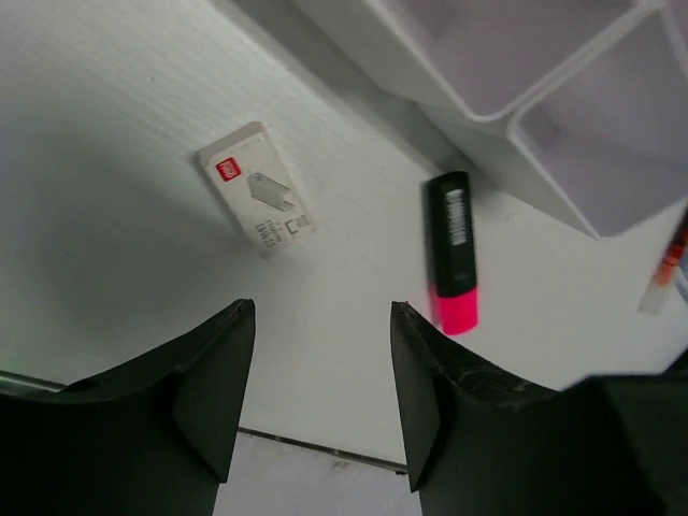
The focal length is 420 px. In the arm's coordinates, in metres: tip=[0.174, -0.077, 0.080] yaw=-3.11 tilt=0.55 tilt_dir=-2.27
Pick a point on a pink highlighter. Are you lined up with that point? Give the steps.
Pink highlighter: at (453, 246)
Going straight down, the gripper lands at: (277, 243)
Offset right in the image: about 0.099 m
Offset up in the image: about -0.019 m
Image right, in the arm's axes = (cos(yaw), sin(yaw)) = (cos(-3.11), sin(-3.11)) = (-1.000, -0.032)
Image up, in the arm's axes = (-sin(yaw), cos(yaw)) = (0.032, -1.000)
Move = offset right * image right + offset up * image up = 0.099 * (-1.000, -0.032) + (-0.019) * (0.032, -1.000) = (-0.100, 0.016) m
Goal = tip + move = (0.174, -0.077) + (-0.100, 0.016) = (0.074, -0.061) m
Distance to move = sqrt((-0.100)^2 + 0.016^2) = 0.101 m
Lined up (within 0.02 m)? 0.101 >= 0.02, so no
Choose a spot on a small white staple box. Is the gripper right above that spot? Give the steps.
Small white staple box: at (242, 163)
Going straight down, the gripper lands at: (277, 243)
Offset right in the image: about -0.013 m
Offset up in the image: about 0.038 m
Image right, in the arm's axes = (cos(yaw), sin(yaw)) = (cos(-3.11), sin(-3.11)) = (-1.000, -0.032)
Image up, in the arm's axes = (-sin(yaw), cos(yaw)) = (0.032, -1.000)
Move = offset right * image right + offset up * image up = -0.013 * (-1.000, -0.032) + 0.038 * (0.032, -1.000) = (0.014, -0.038) m
Goal = tip + move = (0.174, -0.077) + (0.014, -0.038) = (0.188, -0.115) m
Distance to move = sqrt(0.014^2 + (-0.038)^2) = 0.040 m
Lined up (within 0.02 m)? 0.040 >= 0.02, so no
